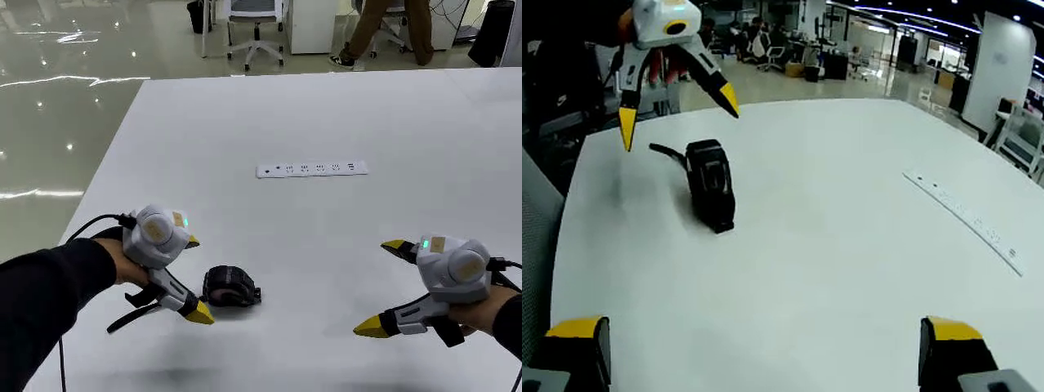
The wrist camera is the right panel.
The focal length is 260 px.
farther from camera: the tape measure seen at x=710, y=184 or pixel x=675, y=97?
Looks like pixel x=675, y=97.
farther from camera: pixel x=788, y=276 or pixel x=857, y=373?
Looks like pixel x=788, y=276.
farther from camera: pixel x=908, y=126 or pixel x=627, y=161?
Looks like pixel x=908, y=126.
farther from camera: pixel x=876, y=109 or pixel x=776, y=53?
Looks like pixel x=776, y=53.
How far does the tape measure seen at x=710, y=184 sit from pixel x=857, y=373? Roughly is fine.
Approximately 24 cm.
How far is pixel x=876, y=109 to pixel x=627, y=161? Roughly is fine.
It's about 77 cm.
